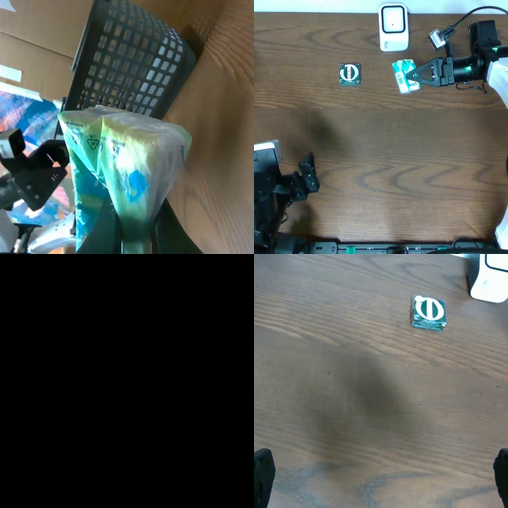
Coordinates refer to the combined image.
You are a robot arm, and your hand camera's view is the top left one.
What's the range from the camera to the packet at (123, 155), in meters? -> 0.076 meters.
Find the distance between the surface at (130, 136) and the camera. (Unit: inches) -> 3.0 inches.
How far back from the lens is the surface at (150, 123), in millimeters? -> 90 millimeters.
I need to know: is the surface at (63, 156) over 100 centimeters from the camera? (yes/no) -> No.
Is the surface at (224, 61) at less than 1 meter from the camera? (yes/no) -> Yes.
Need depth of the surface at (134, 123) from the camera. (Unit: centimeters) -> 8.7 centimeters.
